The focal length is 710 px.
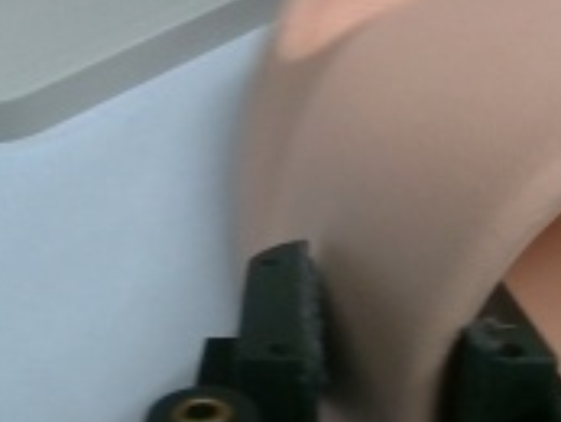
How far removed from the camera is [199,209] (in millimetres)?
163

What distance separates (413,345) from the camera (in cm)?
7.6

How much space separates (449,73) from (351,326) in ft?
0.12

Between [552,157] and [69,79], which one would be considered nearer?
[552,157]

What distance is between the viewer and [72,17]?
0.19 m

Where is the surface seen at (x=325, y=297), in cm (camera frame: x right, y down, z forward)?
(0.6, 1.1, 9.3)

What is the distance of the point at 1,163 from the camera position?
169mm

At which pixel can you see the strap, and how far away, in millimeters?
[523,137], 77 millimeters

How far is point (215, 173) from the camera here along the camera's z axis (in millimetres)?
170

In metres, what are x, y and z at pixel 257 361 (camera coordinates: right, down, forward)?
(-0.002, 0.016, 0.072)

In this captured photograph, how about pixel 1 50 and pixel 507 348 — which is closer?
pixel 507 348

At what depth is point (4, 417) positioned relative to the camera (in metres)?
0.13

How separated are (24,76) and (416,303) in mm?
130

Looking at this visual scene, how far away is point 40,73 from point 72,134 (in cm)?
1.6

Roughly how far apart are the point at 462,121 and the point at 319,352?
1.27 inches

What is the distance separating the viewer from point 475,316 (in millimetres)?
77

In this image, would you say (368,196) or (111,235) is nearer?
(368,196)

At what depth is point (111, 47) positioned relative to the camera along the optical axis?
0.18 metres
